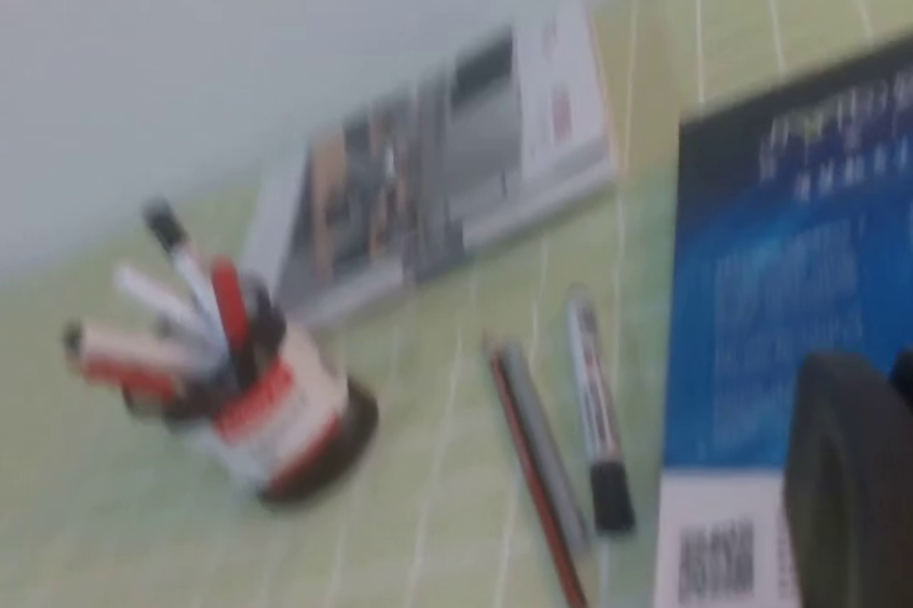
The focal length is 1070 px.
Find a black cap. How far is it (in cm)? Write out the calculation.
Position in the image: (612, 507)
Edges: (607, 462), (616, 532)
Apparent span = √((616 − 607)² + (532 − 462)²) = 71 px
Actual span ≈ 2.8 cm
Distance = focal length × actual span ÷ apparent span = 1070 × 2.8 ÷ 71 = 42.2 cm
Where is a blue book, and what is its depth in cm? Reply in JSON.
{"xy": [860, 202], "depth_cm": 41.1}
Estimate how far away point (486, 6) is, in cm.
76.4
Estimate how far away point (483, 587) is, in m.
0.43
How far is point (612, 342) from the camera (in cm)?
48.1
